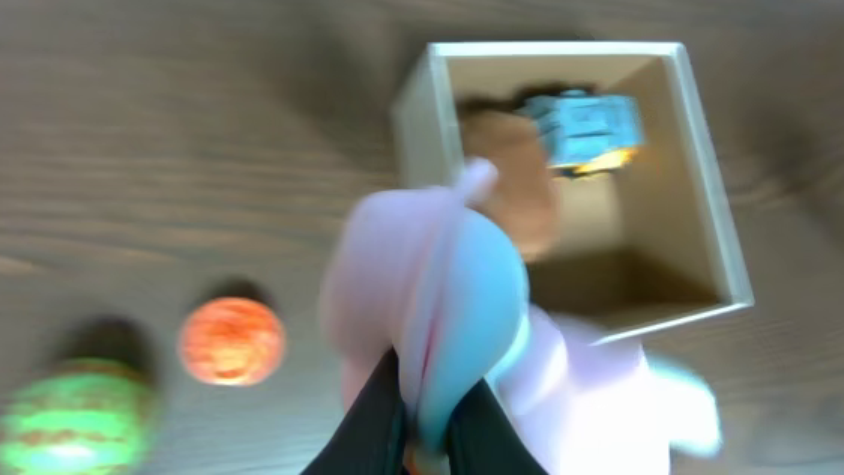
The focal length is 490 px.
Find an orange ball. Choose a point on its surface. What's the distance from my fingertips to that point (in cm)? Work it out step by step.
Where the fingertips would meet: at (414, 377), depth ~ 9.5 cm
Orange ball: at (233, 332), depth ~ 29.7 cm
Ahead = object depth - fingertip depth = 29.7 - 9.5 = 20.2 cm
Right of the fingertips ~ -11.3 cm
Down from the fingertips ~ 4.4 cm
Distance = sqrt(ahead**2 + right**2 + down**2) = sqrt(20.2**2 + (-11.3)**2 + 4.4**2) = 23.6 cm
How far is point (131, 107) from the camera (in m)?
0.331
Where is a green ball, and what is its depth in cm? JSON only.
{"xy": [74, 427], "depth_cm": 23.5}
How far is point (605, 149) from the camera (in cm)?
34.9
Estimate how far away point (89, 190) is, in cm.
31.4
